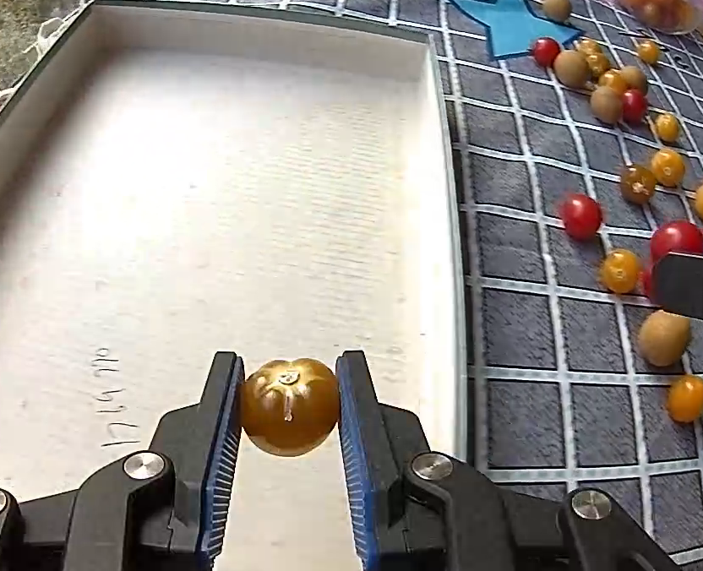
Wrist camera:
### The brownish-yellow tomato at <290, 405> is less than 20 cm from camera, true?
yes

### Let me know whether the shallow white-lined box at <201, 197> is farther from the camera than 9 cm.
yes

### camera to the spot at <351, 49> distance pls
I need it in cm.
Relative to the camera, the spot at <351, 49> sits at a depth of 28.1 cm.

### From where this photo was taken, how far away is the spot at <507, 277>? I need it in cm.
Seen from the camera, the spot at <507, 277> lies at a depth of 23.1 cm.

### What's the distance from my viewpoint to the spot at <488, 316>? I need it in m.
The spot at <488, 316> sits 0.219 m from the camera.

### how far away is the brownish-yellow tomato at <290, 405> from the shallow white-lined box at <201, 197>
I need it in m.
The Euclidean distance from the shallow white-lined box at <201, 197> to the brownish-yellow tomato at <290, 405> measures 0.143 m.

